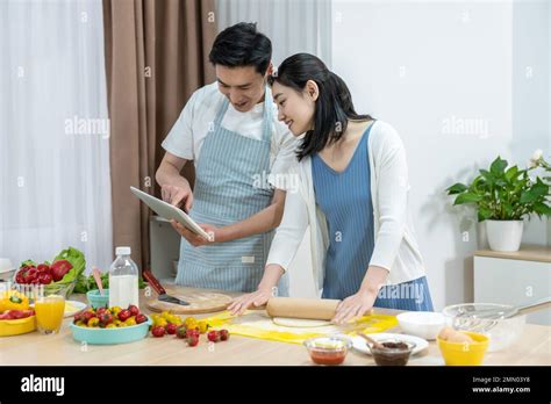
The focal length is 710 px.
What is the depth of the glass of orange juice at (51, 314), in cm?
191.9
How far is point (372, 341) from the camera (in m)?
1.60
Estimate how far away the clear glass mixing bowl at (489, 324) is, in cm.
169.2
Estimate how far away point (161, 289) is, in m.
2.24
